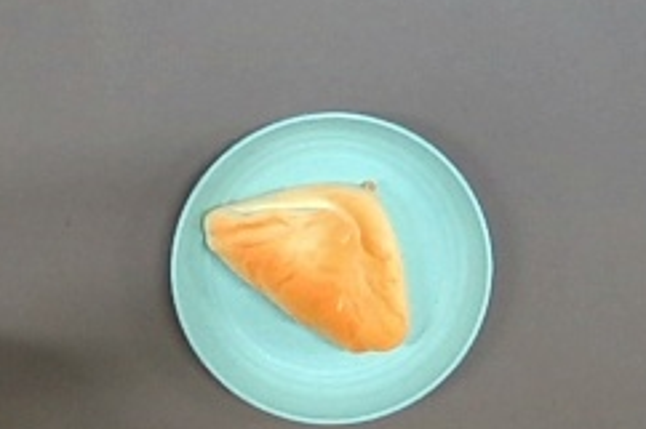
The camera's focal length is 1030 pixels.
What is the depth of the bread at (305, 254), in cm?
63.6
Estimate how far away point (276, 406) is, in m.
0.655
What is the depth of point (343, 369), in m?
0.660
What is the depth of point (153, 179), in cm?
65.4
